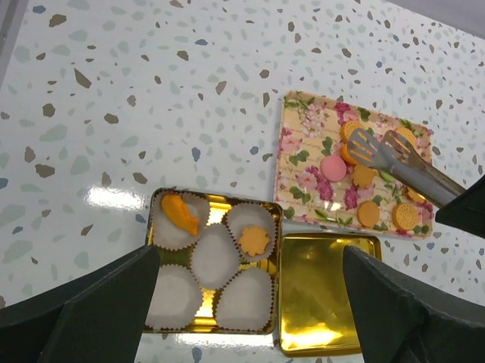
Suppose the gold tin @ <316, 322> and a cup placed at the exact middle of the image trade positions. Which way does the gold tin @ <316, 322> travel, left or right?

Left.

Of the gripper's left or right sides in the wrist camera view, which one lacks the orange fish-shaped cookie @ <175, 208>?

Right.

